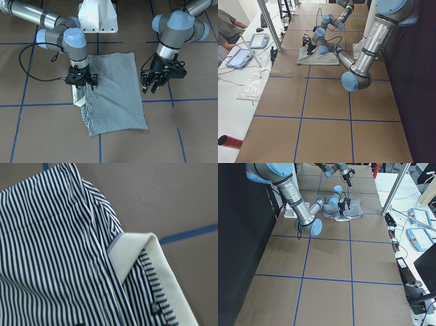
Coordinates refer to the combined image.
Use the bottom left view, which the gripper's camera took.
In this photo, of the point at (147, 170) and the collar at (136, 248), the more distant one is the point at (147, 170).
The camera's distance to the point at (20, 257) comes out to 21.6 centimetres.
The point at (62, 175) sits 23.5 centimetres from the camera.
